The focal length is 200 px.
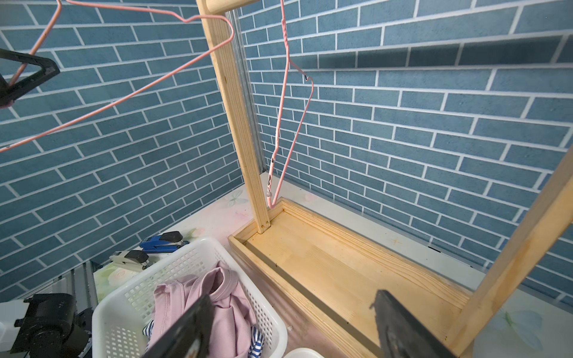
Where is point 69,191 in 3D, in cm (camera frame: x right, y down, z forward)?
(-64.1, 1.7, 58.7)

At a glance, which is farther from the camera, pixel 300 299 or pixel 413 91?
pixel 413 91

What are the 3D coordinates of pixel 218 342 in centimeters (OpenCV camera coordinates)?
(-12.9, 26.7, 36.7)

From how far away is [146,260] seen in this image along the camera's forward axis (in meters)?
0.607

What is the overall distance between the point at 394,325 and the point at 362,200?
689 millimetres

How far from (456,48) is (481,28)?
1.54 inches

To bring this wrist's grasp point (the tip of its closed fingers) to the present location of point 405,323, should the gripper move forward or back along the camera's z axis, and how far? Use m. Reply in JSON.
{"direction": "back", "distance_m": 0.023}

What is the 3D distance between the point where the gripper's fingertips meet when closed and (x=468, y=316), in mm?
347

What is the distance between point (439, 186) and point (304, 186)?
1.675 ft

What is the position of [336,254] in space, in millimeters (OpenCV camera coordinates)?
(137, 186, 580)

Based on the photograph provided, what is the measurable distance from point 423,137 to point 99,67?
885 mm

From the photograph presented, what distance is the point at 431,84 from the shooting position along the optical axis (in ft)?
1.464

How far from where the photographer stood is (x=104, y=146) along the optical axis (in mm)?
612

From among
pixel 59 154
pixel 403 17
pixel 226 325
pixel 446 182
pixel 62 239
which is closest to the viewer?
pixel 226 325

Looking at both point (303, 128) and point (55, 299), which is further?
point (303, 128)

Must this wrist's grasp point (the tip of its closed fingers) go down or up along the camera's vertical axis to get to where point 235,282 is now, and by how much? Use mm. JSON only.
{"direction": "down", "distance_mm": 140}

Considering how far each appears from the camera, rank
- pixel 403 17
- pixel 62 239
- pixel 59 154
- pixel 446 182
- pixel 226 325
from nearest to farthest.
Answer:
pixel 226 325 → pixel 403 17 → pixel 446 182 → pixel 59 154 → pixel 62 239

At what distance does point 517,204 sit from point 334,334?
45.3cm

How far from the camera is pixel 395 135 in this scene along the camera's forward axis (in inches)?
21.56

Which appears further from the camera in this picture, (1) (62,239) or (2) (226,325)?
(1) (62,239)

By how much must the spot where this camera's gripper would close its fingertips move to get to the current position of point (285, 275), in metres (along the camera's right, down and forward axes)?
(-0.010, 0.175, 0.448)

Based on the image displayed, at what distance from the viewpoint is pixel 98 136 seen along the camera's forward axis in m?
0.596

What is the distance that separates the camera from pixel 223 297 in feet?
1.359

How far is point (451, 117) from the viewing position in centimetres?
44.4

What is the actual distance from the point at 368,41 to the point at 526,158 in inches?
15.79

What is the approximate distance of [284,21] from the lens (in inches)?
15.56

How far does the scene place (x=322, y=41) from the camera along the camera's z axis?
0.586 m
